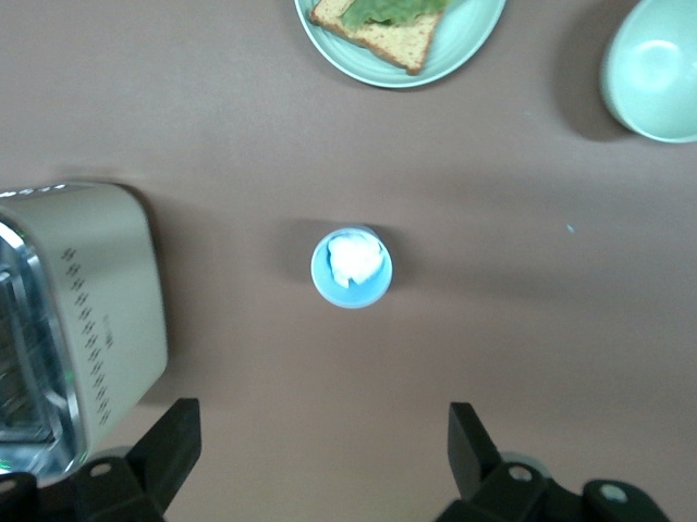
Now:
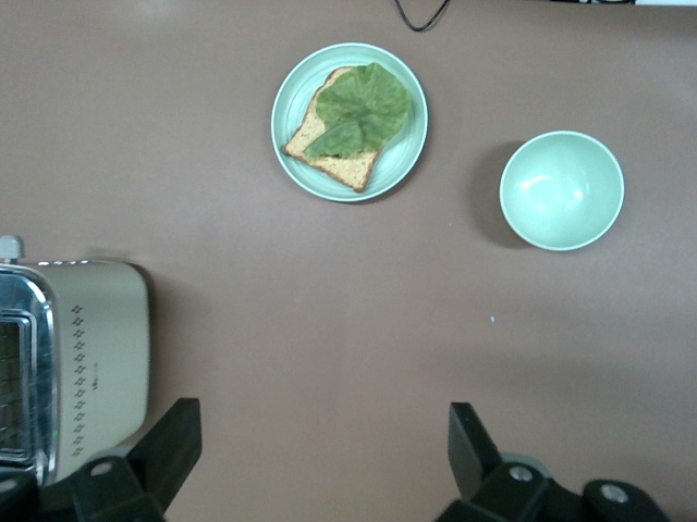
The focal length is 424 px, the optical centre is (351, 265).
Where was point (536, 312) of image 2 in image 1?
[622, 218]
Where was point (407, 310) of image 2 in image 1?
[471, 223]
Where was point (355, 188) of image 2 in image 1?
[410, 69]
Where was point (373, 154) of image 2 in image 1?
[434, 19]
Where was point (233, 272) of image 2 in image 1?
[253, 187]
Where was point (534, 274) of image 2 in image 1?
[625, 173]
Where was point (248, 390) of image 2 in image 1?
[284, 325]
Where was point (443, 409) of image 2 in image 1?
[508, 331]
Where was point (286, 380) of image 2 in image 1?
[328, 310]
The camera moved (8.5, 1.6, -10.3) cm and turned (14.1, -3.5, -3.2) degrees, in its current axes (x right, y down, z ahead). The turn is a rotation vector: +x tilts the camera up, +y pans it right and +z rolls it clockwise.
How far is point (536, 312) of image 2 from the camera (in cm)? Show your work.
Match in image 1: (622, 218)
Lens distortion: small
Corrected for the turn = (622, 218) rotated by (-14.1, 3.5, 3.2) degrees = (662, 340)
Disparity in x = 662 - 536 = 126 px
Pixels from centre = 662 - 351 = 311 px
Depth = (focal length * move right - pixels from centre * move ahead) / disparity = (424 * 8.5 - 311 * (-10.3)) / 126 = (3604 - (-3203.3)) / 126 = 6807.3 / 126 = 54.0 cm
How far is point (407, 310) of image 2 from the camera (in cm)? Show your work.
Match in image 1: (471, 223)
Lens distortion: small
Corrected for the turn = (471, 223) rotated by (-14.1, 3.5, 3.2) degrees = (500, 336)
Disparity in x = 500 - 407 = 93 px
Pixels from centre = 500 - 351 = 149 px
Depth = (focal length * move right - pixels from centre * move ahead) / disparity = (424 * 8.5 - 149 * (-10.3)) / 93 = (3604 - (-1534.7)) / 93 = 5138.7 / 93 = 55.3 cm
